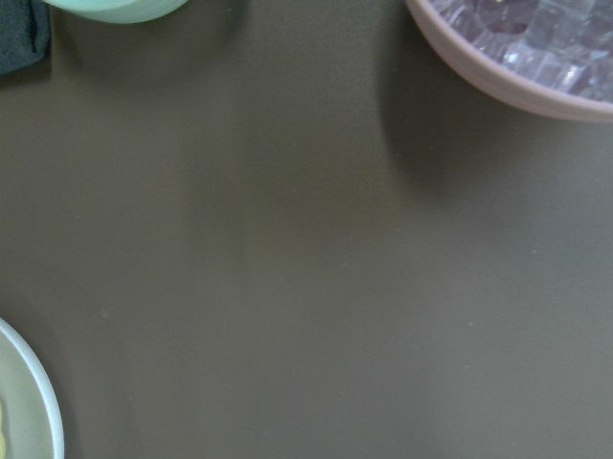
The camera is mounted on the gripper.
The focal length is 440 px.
Input: what is distance of the spot at x=307, y=61 to the camera
I need it in metres. Use a full sentence.
Output: Looking through the camera, the spot at x=307, y=61 is about 0.28 metres away.
Input: Could you tell me how far apart the spot at x=420, y=215 and the spot at x=556, y=85 really are (metres)? Use a full sentence.
Output: From the spot at x=420, y=215 to the spot at x=556, y=85 it is 0.10 metres.
Input: The spot at x=549, y=138 or the spot at x=56, y=353: which one is nearer the camera? Use a full sentence.
Output: Out of the spot at x=549, y=138 and the spot at x=56, y=353, closest to the camera is the spot at x=549, y=138.
Input: Any idea how far the spot at x=56, y=353 is from the spot at x=307, y=61 (metres)? Use a full sentence.
Output: The direct distance between the spot at x=56, y=353 and the spot at x=307, y=61 works out to 0.26 metres.
Input: Compute the depth of the spot at x=420, y=215 in camera coordinates. I need it in metres. Use a full sentence.
Output: Judging by eye, the spot at x=420, y=215 is 0.27 metres from the camera.
Input: How far does the camera sit from the spot at x=481, y=259 (metres)? Use a full sentence.
Output: Along the camera's viewing axis, the spot at x=481, y=259 is 0.26 metres out.
Input: i need the depth for the spot at x=556, y=85
I need it in metres. Use a full sentence.
Output: The camera is separated from the spot at x=556, y=85 by 0.24 metres.
